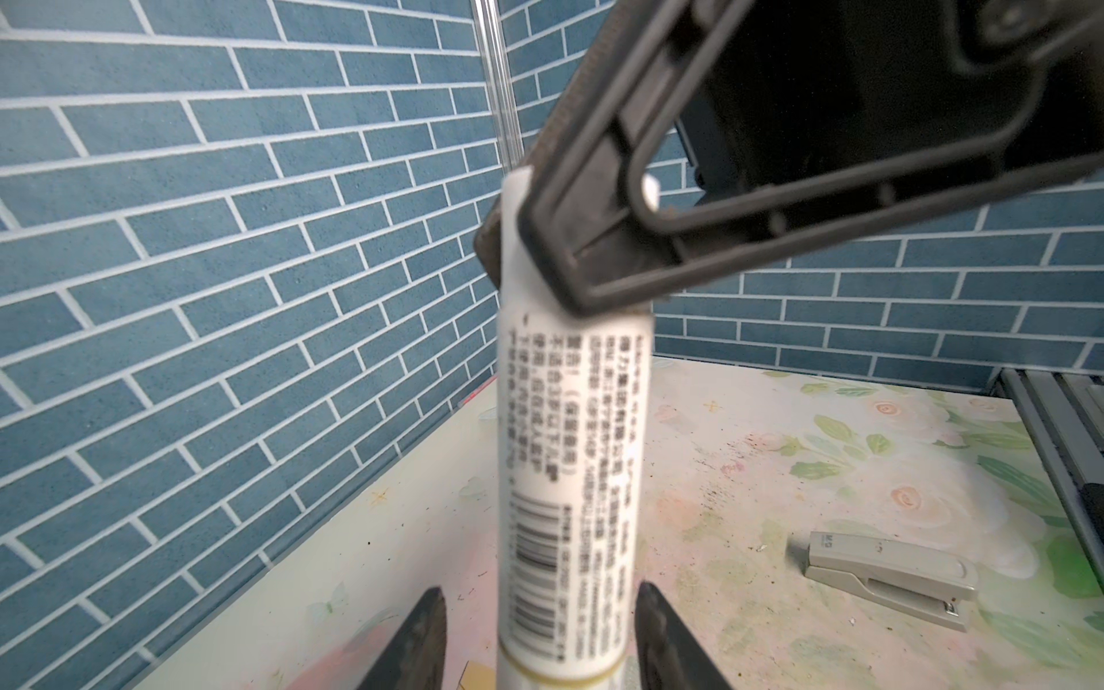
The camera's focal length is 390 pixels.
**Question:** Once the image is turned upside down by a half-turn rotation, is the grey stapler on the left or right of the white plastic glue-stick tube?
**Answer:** left

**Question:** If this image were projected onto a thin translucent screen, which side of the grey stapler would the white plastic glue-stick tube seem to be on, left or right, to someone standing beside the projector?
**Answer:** left

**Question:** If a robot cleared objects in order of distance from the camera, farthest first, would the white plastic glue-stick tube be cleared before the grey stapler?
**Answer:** no

